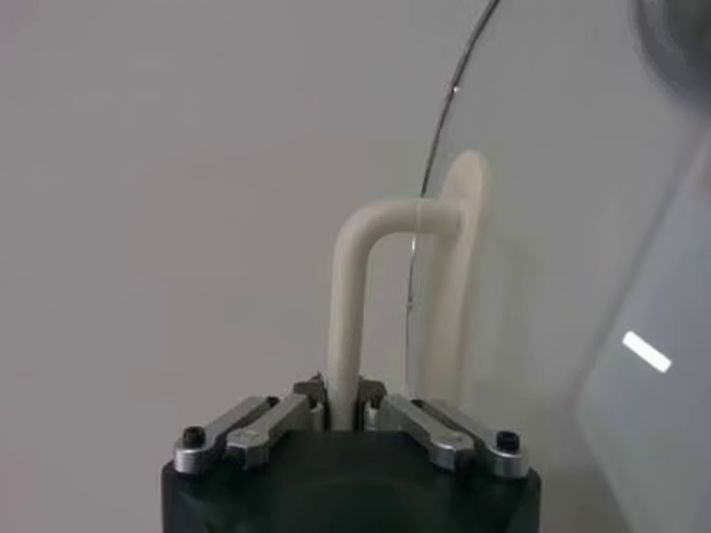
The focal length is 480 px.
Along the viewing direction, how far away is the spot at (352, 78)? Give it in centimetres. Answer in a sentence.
The picture puts the spot at (352, 78) at a depth of 47.9 centimetres.
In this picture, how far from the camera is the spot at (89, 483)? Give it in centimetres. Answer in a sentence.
From the lens, the spot at (89, 483) is about 55.4 centimetres away.
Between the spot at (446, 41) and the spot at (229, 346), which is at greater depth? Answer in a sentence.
As for the spot at (446, 41) and the spot at (229, 346), the farther away is the spot at (229, 346).
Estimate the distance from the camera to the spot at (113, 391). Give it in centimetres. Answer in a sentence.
From the viewpoint of this photo, the spot at (113, 391) is 53.9 centimetres away.
